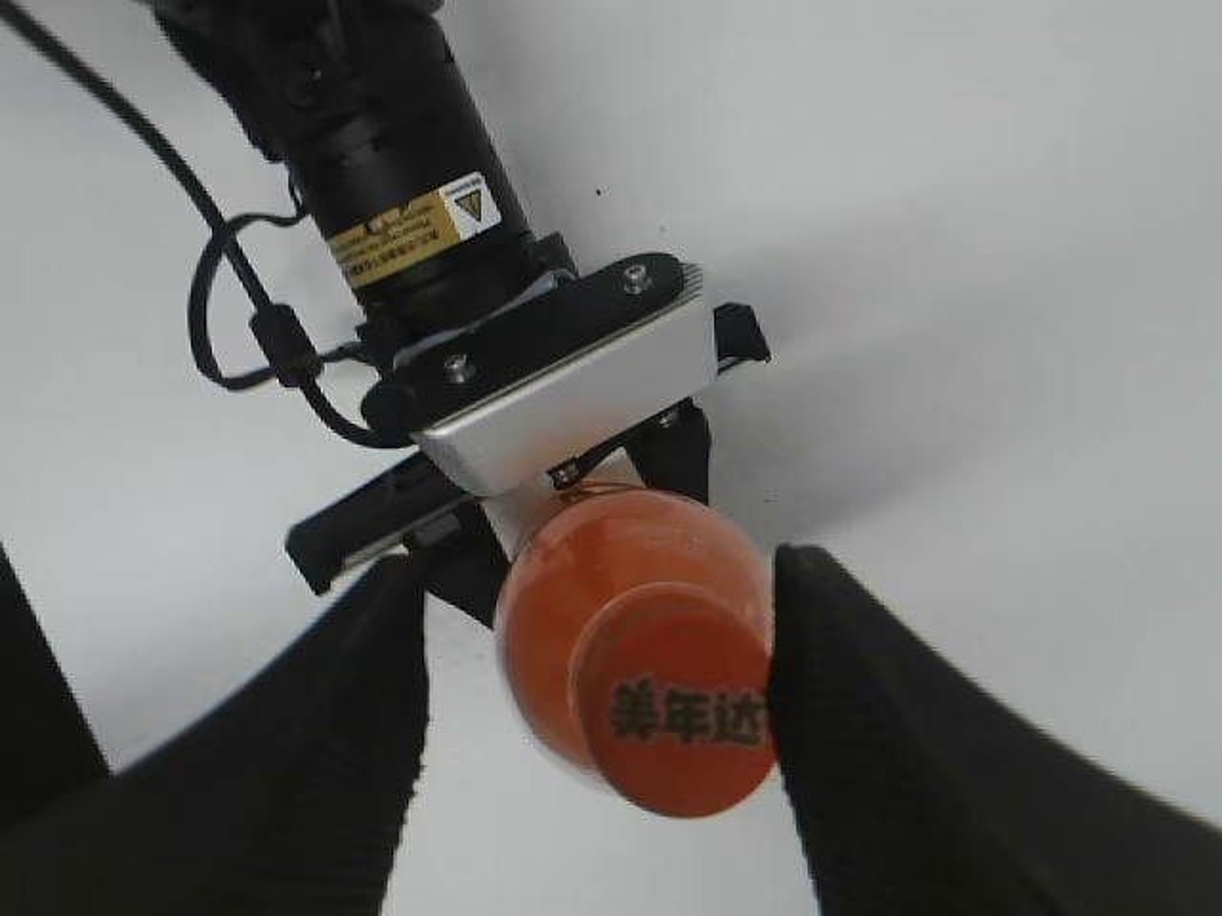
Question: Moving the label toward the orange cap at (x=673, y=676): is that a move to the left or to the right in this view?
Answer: right

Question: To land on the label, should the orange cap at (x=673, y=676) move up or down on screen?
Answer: up

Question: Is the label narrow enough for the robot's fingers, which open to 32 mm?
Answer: Yes

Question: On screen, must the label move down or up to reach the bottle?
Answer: down

